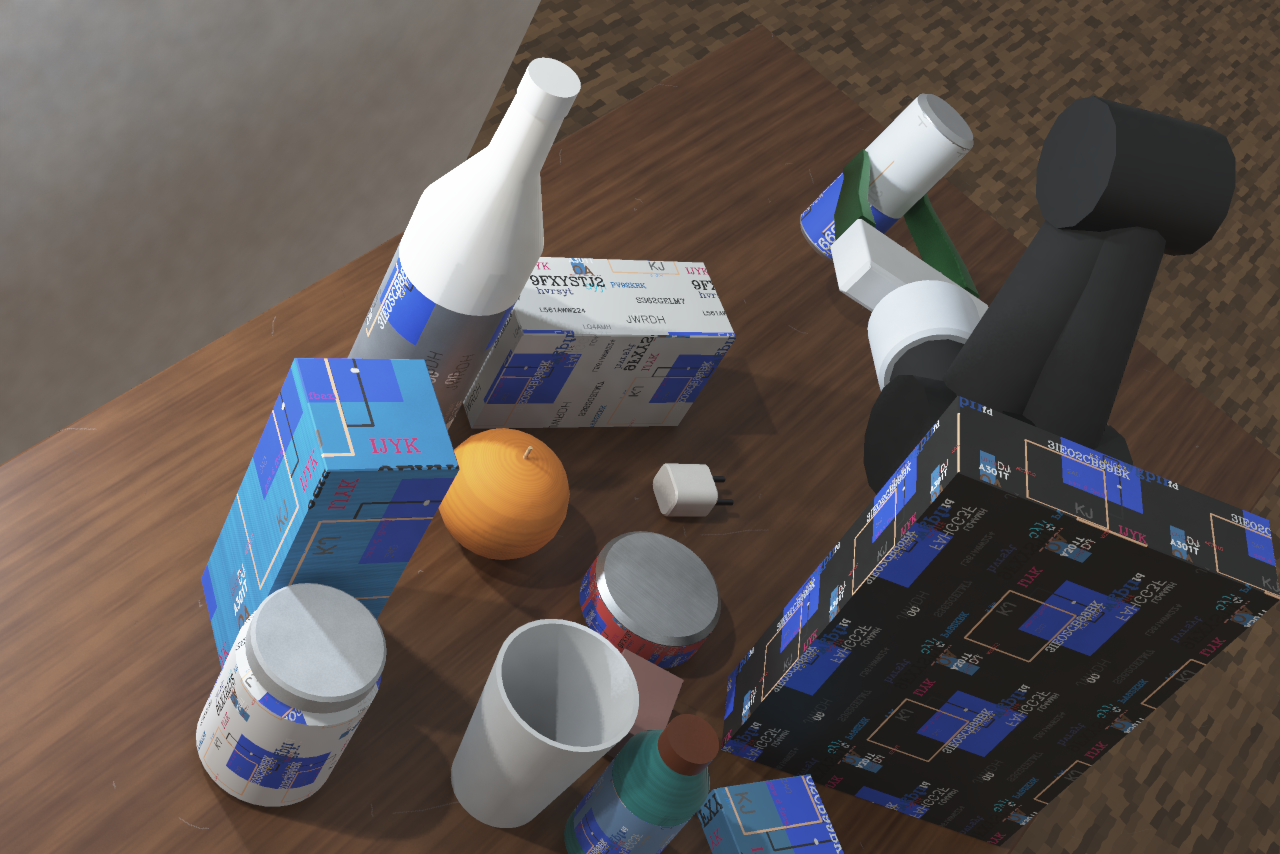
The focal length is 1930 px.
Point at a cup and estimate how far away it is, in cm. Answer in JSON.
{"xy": [557, 703], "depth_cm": 108.9}
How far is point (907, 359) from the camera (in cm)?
120.6
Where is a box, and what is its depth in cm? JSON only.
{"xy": [333, 489], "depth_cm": 94.6}
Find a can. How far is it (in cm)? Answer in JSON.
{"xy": [897, 168], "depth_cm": 136.5}
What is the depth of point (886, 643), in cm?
108.8
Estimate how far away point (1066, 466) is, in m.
1.019
